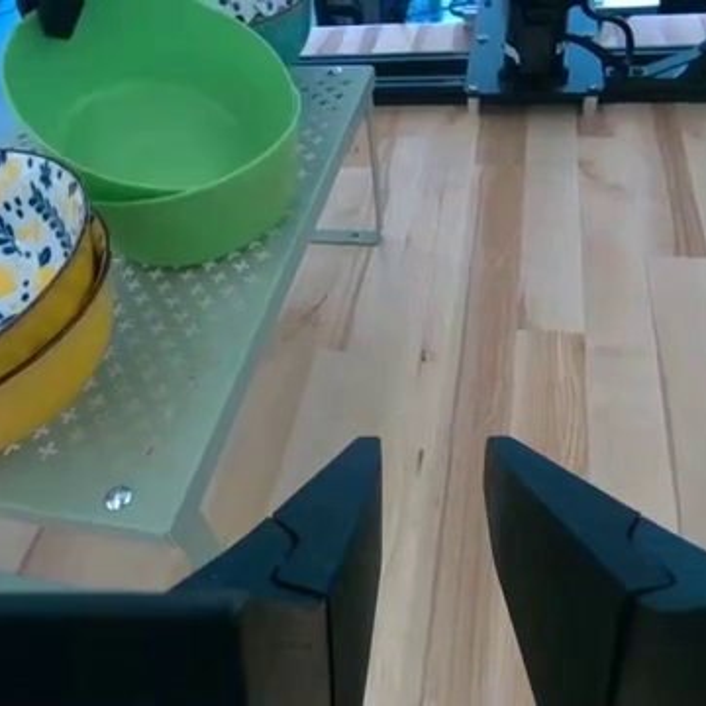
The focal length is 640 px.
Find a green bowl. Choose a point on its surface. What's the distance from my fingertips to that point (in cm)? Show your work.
Where the fingertips would meet: pixel (438, 470), depth ≈ 11.0 cm
Green bowl: pixel (159, 100), depth ≈ 30.6 cm
Forward = object depth − fingertip depth = 30.6 − 11.0 = 19.6 cm
Right of the fingertips ≈ -11.6 cm
Down from the fingertips ≈ -14.4 cm
Straight-line distance = √(forward² + right² + down²) = √(19.6² + (-11.6)² + (-14.4)²) = 26.9 cm
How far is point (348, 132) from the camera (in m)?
0.349
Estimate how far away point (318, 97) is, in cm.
37.3
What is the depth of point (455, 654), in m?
0.298
